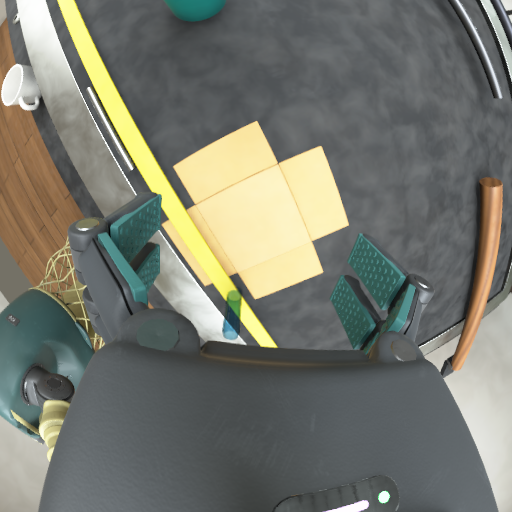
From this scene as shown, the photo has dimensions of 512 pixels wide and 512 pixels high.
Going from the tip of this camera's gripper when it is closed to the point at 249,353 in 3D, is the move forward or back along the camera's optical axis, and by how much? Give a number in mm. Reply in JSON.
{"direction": "back", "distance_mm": 86}

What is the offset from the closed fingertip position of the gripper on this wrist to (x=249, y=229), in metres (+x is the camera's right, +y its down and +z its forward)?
(-0.010, -0.037, 0.202)

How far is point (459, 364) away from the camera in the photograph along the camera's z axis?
1.670 ft

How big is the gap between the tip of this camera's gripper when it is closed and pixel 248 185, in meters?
0.194

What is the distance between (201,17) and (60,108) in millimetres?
264

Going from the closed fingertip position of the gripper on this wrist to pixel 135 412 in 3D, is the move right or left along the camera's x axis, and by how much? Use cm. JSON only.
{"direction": "left", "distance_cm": 1.7}

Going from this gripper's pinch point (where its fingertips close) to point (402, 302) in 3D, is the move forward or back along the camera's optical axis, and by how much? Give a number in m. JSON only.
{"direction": "back", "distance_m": 0.062}

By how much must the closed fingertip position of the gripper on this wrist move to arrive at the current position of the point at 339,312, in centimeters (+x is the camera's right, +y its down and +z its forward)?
(5.1, 3.7, 0.2)

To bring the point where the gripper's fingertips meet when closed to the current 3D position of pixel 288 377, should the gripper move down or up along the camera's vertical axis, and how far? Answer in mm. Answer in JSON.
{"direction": "down", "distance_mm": 22}

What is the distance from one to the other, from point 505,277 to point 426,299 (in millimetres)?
844

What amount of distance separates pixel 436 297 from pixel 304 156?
46.4 centimetres

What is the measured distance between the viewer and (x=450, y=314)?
46.3cm

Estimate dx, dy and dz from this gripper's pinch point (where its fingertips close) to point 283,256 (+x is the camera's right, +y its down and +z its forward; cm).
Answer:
(4.3, 0.3, 22.8)

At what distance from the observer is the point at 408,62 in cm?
19.7

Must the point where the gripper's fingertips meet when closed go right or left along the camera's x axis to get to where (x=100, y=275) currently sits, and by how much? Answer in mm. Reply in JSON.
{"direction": "left", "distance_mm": 43}

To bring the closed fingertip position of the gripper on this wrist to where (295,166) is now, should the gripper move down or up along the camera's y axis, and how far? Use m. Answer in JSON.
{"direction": "up", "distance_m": 0.119}

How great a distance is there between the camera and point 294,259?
36.0 centimetres

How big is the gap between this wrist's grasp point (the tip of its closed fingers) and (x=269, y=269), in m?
0.242

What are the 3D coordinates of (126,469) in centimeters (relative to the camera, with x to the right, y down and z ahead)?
(-1.5, 2.5, 1.5)

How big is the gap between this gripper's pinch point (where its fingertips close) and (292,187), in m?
0.203
